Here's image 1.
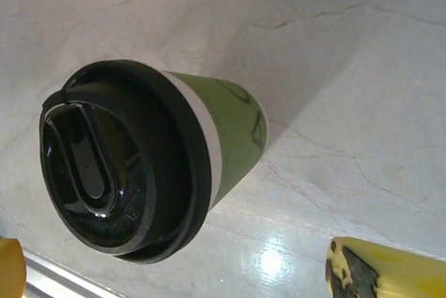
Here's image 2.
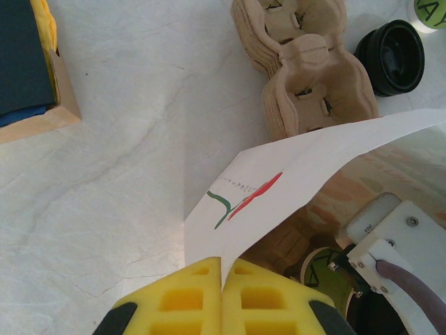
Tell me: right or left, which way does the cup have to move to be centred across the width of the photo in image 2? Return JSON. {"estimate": "left"}
